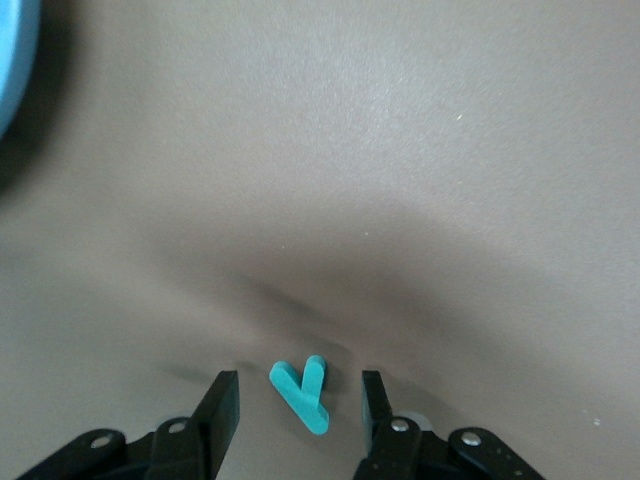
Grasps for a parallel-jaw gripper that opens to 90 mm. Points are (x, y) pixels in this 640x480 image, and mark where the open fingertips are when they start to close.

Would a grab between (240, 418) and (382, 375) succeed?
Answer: Yes

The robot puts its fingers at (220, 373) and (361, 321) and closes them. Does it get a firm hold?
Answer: No

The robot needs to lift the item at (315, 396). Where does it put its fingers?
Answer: [[250, 396], [352, 392]]

